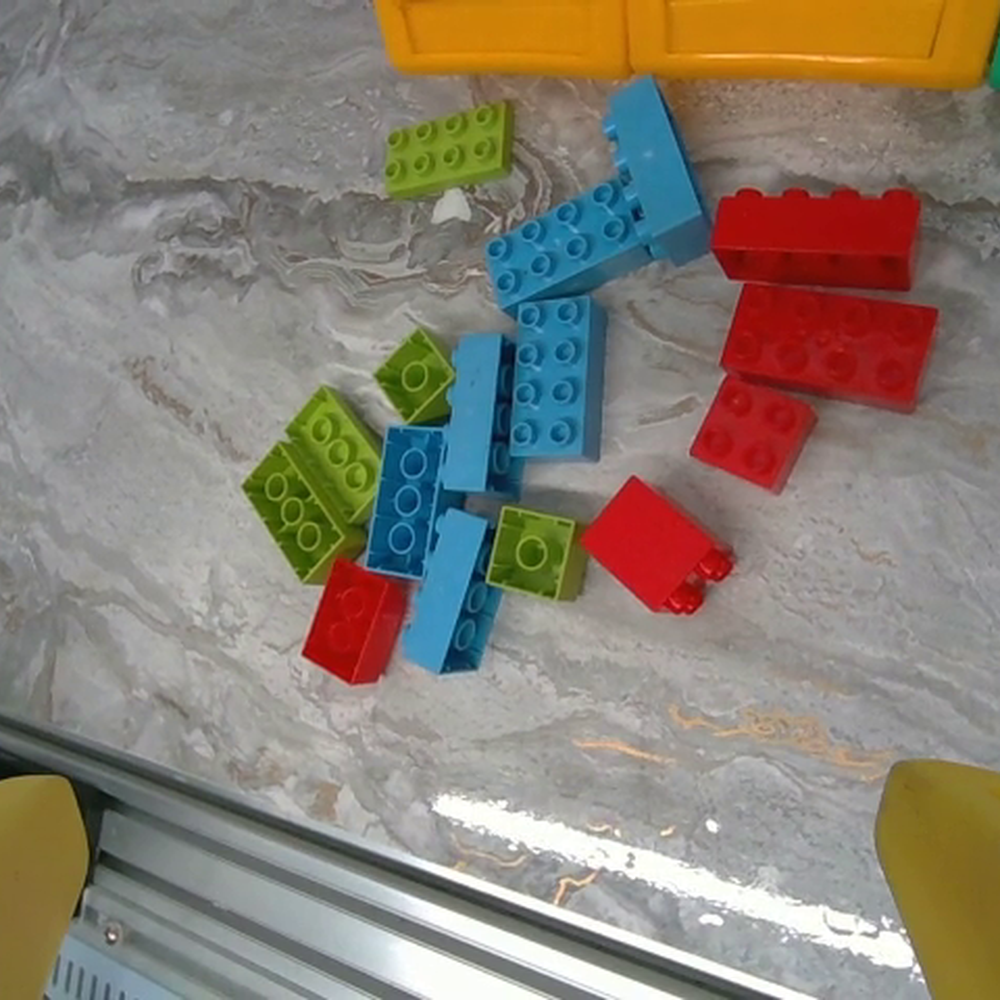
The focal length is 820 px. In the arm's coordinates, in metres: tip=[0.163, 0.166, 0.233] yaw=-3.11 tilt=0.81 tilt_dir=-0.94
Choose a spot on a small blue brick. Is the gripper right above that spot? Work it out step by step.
Small blue brick: pixel (567, 251)
Spot straight below the gripper: (804, 705)
Gap right in the image ~ -0.066 m
Gap up in the image ~ 0.176 m
Image right, in the arm's axes = (cos(yaw), sin(yaw)) = (cos(-3.11), sin(-3.11)) = (-1.000, -0.032)
Image up, in the arm's axes = (-sin(yaw), cos(yaw)) = (0.032, -1.000)
Move = gap right * image right + gap up * image up = -0.066 * (-1.000, -0.032) + 0.176 * (0.032, -1.000) = (0.072, -0.174) m
Goal = tip + move = (0.163, 0.166) + (0.072, -0.174) = (0.235, -0.008) m
Distance to move = sqrt(0.072**2 + (-0.174)**2) = 0.188 m
Lined up (within 0.02 m)? 0.188 >= 0.02, so no
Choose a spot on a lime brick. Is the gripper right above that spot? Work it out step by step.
Lime brick: pixel (453, 151)
Spot straight below the gripper: (804, 705)
Gap right in the image ~ -0.123 m
Gap up in the image ~ 0.247 m
Image right, in the arm's axes = (cos(yaw), sin(yaw)) = (cos(-3.11), sin(-3.11)) = (-1.000, -0.032)
Image up, in the arm's axes = (-sin(yaw), cos(yaw)) = (0.032, -1.000)
Move = gap right * image right + gap up * image up = -0.123 * (-1.000, -0.032) + 0.247 * (0.032, -1.000) = (0.131, -0.243) m
Goal = tip + move = (0.163, 0.166) + (0.131, -0.243) = (0.294, -0.077) m
Distance to move = sqrt(0.131**2 + (-0.243)**2) = 0.276 m
Lined up (within 0.02 m)? 0.276 >= 0.02, so no
